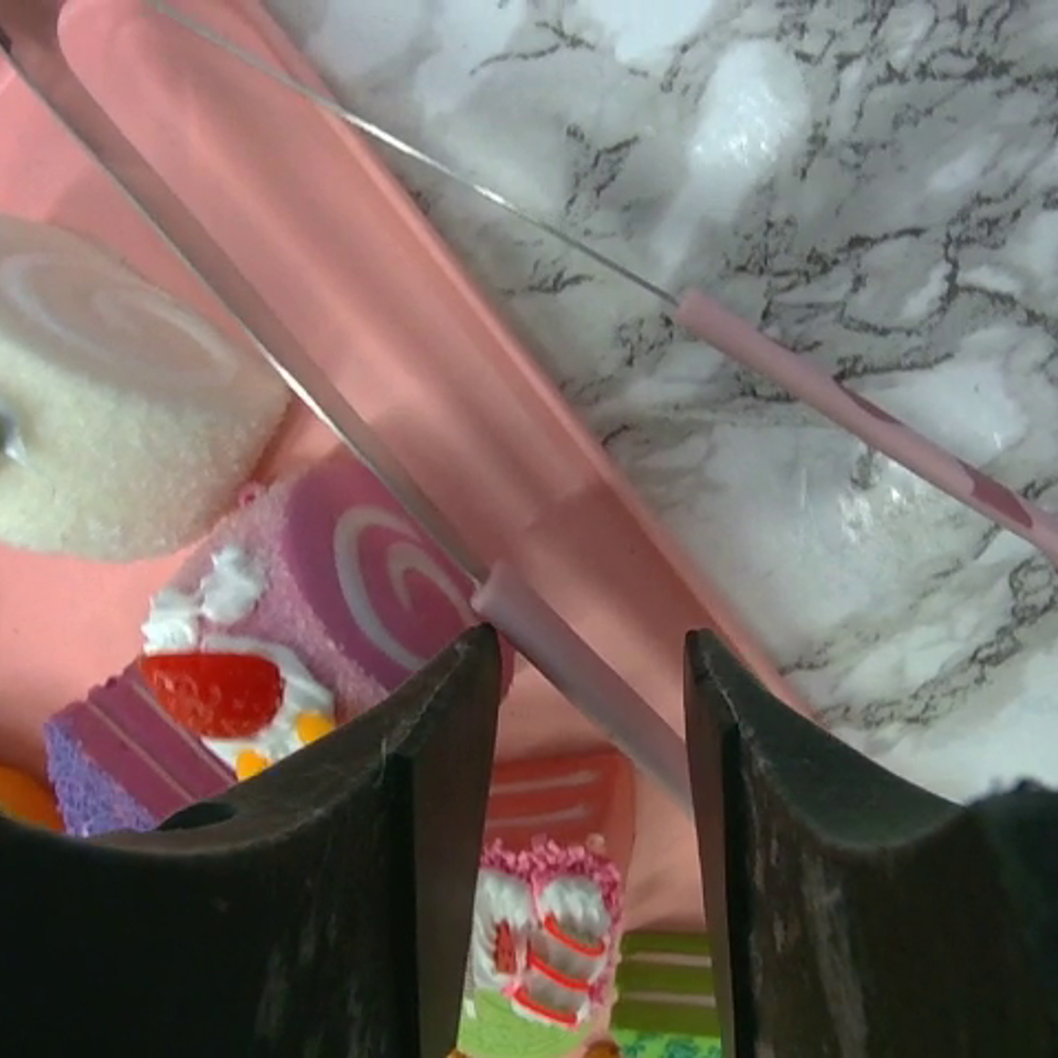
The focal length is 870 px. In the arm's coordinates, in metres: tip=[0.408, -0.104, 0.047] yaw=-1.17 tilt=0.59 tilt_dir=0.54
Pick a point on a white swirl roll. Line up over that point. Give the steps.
White swirl roll: pixel (146, 417)
Where the gripper would land: (594, 627)
Offset right in the image ≈ -0.066 m
Offset up in the image ≈ 0.042 m
Image right, in the arm's axes = (cos(yaw), sin(yaw)) = (cos(-1.17), sin(-1.17)) = (0.390, -0.921)
Image up, in the arm's axes = (-sin(yaw), cos(yaw)) = (0.921, 0.390)
Move = offset right * image right + offset up * image up = -0.066 * (0.390, -0.921) + 0.042 * (0.921, 0.390) = (0.013, 0.077) m
New position = tip + move = (0.408, -0.104) + (0.013, 0.077) = (0.421, -0.027) m
Length of the move = sqrt(0.013^2 + 0.077^2) = 0.078 m
Lined up before the move (within 0.02 m)? 0.078 >= 0.02, so no
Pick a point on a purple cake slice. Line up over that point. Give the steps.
Purple cake slice: pixel (122, 765)
Where the gripper would land: (594, 627)
Offset right in the image ≈ -0.093 m
Offset up in the image ≈ -0.028 m
Image right, in the arm's axes = (cos(yaw), sin(yaw)) = (cos(-1.17), sin(-1.17)) = (0.390, -0.921)
Image up, in the arm's axes = (-sin(yaw), cos(yaw)) = (0.921, 0.390)
Move = offset right * image right + offset up * image up = -0.093 * (0.390, -0.921) + (-0.028) * (0.921, 0.390) = (-0.062, 0.075) m
New position = tip + move = (0.408, -0.104) + (-0.062, 0.075) = (0.346, -0.029) m
Length of the move = sqrt((-0.062)^2 + 0.075^2) = 0.097 m
Lined up before the move (within 0.02 m)? 0.097 >= 0.02, so no
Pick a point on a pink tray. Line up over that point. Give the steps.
Pink tray: pixel (322, 230)
Where the gripper would land: (594, 627)
Offset right in the image ≈ -0.052 m
Offset up in the image ≈ 0.071 m
Image right, in the arm's axes = (cos(yaw), sin(yaw)) = (cos(-1.17), sin(-1.17)) = (0.390, -0.921)
Image up, in the arm's axes = (-sin(yaw), cos(yaw)) = (0.921, 0.390)
Move = offset right * image right + offset up * image up = -0.052 * (0.390, -0.921) + 0.071 * (0.921, 0.390) = (0.045, 0.076) m
New position = tip + move = (0.408, -0.104) + (0.045, 0.076) = (0.453, -0.028) m
Length of the move = sqrt(0.045^2 + 0.076^2) = 0.088 m
Lined up before the move (within 0.02 m)? 0.088 >= 0.02, so no
